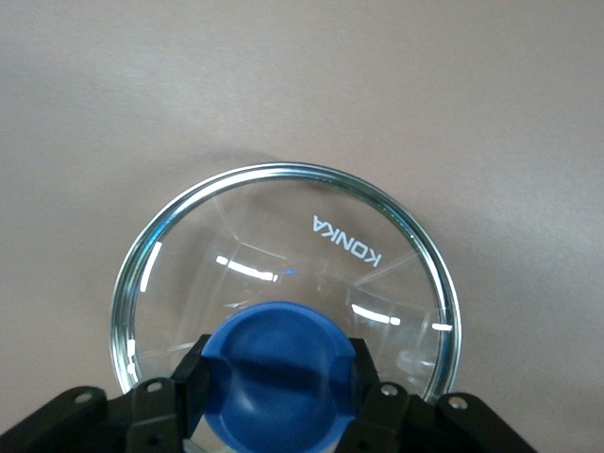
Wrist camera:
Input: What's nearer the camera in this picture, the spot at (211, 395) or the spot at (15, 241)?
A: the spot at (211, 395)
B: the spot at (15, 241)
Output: A
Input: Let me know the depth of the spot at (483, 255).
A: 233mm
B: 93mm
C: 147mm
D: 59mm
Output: A
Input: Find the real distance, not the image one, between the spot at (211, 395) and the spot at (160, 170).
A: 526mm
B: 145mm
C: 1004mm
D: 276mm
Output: B
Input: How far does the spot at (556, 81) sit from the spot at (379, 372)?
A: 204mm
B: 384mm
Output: A
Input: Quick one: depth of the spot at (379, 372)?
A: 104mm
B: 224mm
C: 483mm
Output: B
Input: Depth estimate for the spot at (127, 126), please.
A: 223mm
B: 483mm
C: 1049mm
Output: A
